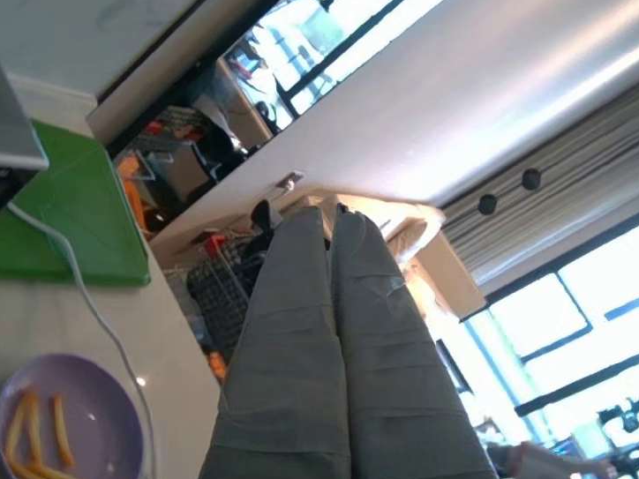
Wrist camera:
Compare the depth of the spot at pixel (66, 283) and the spot at pixel (65, 366); which is closer to the camera?
The spot at pixel (65, 366)
How far apart are the spot at pixel (65, 366) and the spot at pixel (39, 360) in real space, point to point in cm?
Around 3.3 centimetres
What distance separates the spot at pixel (16, 174) from the camera in cm?
Around 43.2 centimetres
distance from camera to the spot at pixel (168, 313) in cm?
Around 90.5 centimetres
what depth is the spot at pixel (39, 360) at
[cm]
Around 64.8 centimetres
quick q: the spot at pixel (53, 375) under 30 centimetres from the cam?
No
Guess how far the spot at pixel (93, 404) is from the lens. [cm]
Around 68.3 centimetres
Find the distance between the spot at pixel (93, 404) and the spot at pixel (66, 283). [cm]
Around 19.0 centimetres
